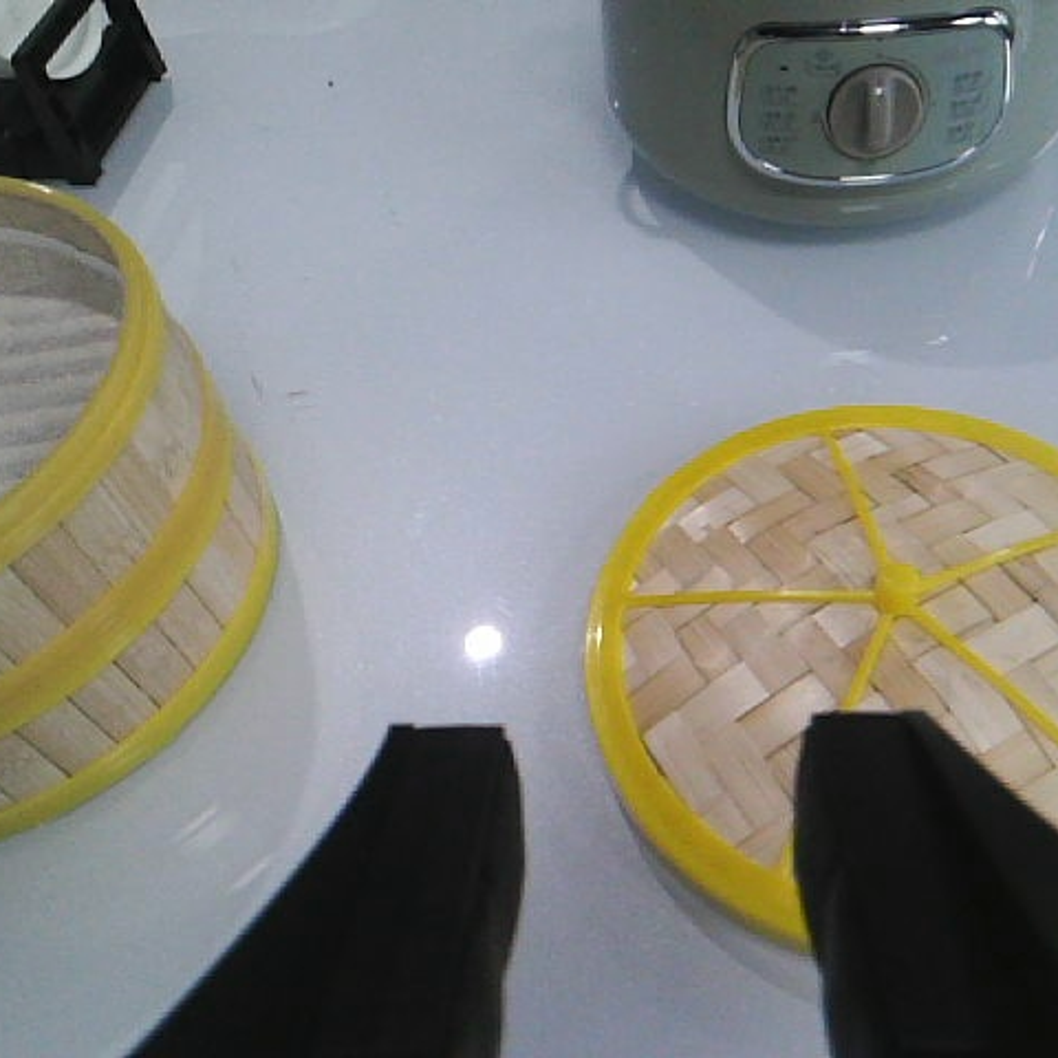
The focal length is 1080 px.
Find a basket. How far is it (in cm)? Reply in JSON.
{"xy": [106, 519], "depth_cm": 34.4}
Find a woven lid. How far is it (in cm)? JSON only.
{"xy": [935, 563], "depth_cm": 38.0}
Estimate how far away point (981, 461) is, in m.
0.423
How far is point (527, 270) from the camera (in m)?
0.547
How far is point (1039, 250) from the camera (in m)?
0.527
